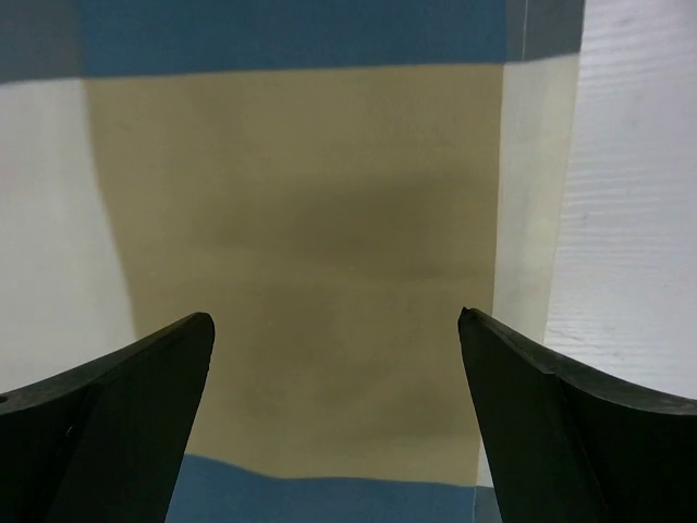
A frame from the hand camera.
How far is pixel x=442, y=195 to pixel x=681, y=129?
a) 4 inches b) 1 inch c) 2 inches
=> a
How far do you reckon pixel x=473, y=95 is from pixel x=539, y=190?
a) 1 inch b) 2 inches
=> b
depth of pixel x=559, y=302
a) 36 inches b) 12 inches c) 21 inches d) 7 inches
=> d
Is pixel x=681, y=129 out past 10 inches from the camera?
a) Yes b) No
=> b
